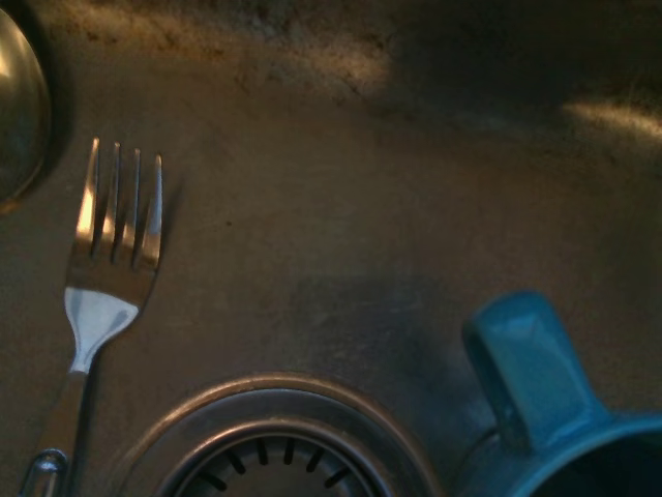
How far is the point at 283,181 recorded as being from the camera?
0.223 m

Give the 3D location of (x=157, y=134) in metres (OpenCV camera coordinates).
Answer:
(-0.065, -0.042, 0.222)

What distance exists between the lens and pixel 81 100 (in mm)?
222

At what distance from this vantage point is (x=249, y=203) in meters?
0.221

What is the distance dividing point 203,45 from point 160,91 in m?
0.023

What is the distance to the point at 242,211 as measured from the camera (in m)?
0.220

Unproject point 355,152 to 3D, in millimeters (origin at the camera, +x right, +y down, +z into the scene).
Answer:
(6, -36, 226)

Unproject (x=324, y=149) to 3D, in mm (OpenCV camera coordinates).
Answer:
(-6, -37, 225)

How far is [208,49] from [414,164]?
0.281 feet

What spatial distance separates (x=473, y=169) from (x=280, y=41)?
0.275 feet

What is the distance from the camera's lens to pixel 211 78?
0.226m

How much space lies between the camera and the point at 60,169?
21.8 centimetres

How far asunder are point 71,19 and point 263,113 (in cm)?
7.4

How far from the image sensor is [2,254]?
212mm

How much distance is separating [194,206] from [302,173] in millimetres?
40

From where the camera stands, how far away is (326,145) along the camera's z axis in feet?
0.739

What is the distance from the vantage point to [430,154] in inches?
8.95

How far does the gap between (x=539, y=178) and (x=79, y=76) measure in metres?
0.170
